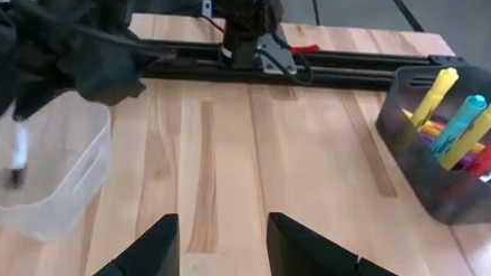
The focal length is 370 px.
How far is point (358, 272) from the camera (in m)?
0.07
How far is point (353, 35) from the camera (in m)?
0.66
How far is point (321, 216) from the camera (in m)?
0.41
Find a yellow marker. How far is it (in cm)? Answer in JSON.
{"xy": [448, 77], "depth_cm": 39.6}
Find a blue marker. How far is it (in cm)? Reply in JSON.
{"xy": [472, 107], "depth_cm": 36.5}
